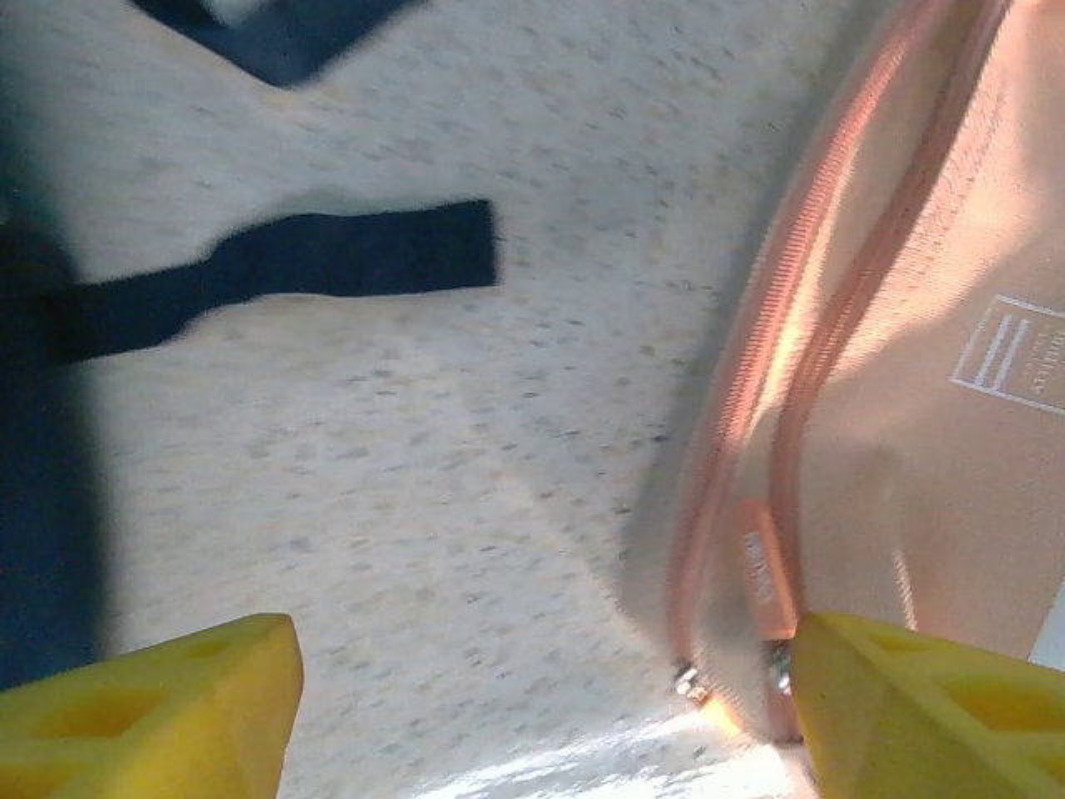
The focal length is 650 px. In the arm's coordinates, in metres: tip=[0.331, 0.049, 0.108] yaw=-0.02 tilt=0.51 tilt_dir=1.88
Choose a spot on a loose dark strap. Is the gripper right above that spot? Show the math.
Loose dark strap: pixel (285, 268)
Where the gripper would land: (602, 536)
Error right in the picture ≈ -0.093 m
Error up in the picture ≈ 0.078 m
Picture right, in the arm's axes = (cos(yaw), sin(yaw)) = (cos(-0.02), sin(-0.02)) = (1.000, -0.020)
Picture up, in the arm's axes = (-sin(yaw), cos(yaw)) = (0.020, 1.000)
Move = error right × picture right + error up × picture up = -0.093 × (1.000, -0.020) + 0.078 × (0.020, 1.000) = (-0.091, 0.080) m
Goal = tip + move = (0.331, 0.049) + (-0.091, 0.080) = (0.240, 0.129) m
Distance to move = √((-0.091)² + 0.080²) = 0.121 m
Lined up (within 0.02 m)? 0.121 ≥ 0.02, so no
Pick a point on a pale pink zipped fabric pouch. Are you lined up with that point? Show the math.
Pale pink zipped fabric pouch: pixel (932, 383)
Where the gripper would land: (602, 536)
Error right in the picture ≈ 0.084 m
Error up in the picture ≈ 0.041 m
Picture right, in the arm's axes = (cos(yaw), sin(yaw)) = (cos(-0.02), sin(-0.02)) = (1.000, -0.020)
Picture up, in the arm's axes = (-sin(yaw), cos(yaw)) = (0.020, 1.000)
Move = error right × picture right + error up × picture up = 0.084 × (1.000, -0.020) + 0.041 × (0.020, 1.000) = (0.085, 0.039) m
Goal = tip + move = (0.331, 0.049) + (0.085, 0.039) = (0.416, 0.088) m
Distance to move = √(0.085² + 0.039²) = 0.094 m
Lined up (within 0.02 m)? 0.094 ≥ 0.02, so no
